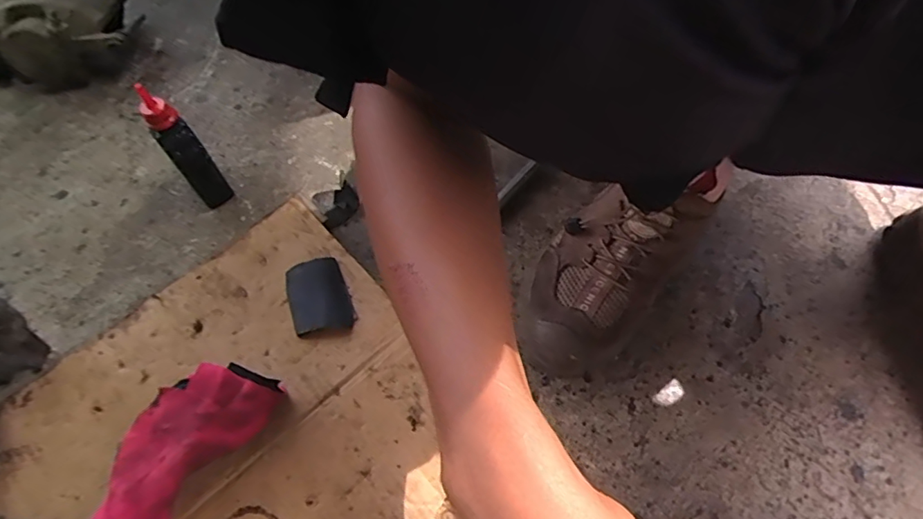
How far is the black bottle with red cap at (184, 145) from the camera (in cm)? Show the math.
Endpoints: (134, 84), (225, 202)
Real span ≈ 14.1 cm
Span in the image = √((225 - 134)² + (202 - 84)²) = 149 px
Focal length ≈ 530 px
Depth = focal length × real span / span in the image = 530 × 14.1 / 149 = 50.2 cm
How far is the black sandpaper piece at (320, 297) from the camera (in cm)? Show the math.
Endpoints: (311, 259), (329, 333)
Real span ≈ 7.0 cm
Span in the image = √((329 - 311)² + (333 - 259)²) = 76 px
Depth = focal length × real span / span in the image = 530 × 7.0 / 76 = 48.8 cm
